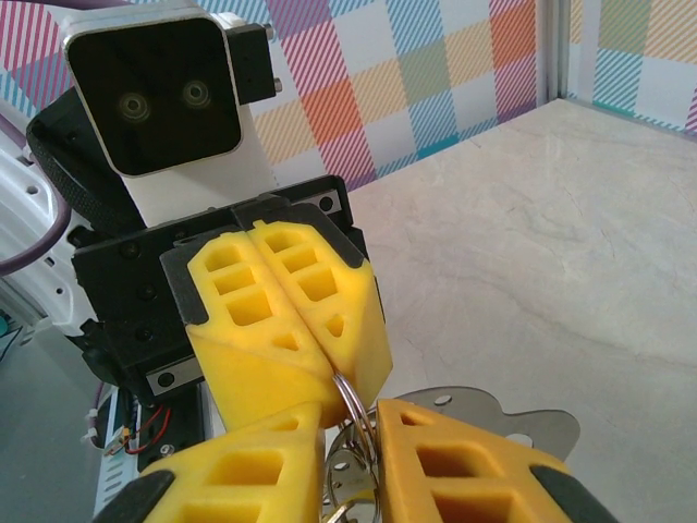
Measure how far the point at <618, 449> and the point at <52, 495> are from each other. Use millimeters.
542 mm
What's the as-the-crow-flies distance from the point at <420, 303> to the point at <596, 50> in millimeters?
554 mm
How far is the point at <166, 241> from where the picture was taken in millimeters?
142 mm
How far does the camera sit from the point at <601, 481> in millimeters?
314 mm
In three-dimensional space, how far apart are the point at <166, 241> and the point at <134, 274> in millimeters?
14 mm
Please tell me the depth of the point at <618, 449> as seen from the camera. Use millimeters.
326 mm
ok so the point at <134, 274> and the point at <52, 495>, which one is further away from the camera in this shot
the point at <52, 495>
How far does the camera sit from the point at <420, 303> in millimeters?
498 mm
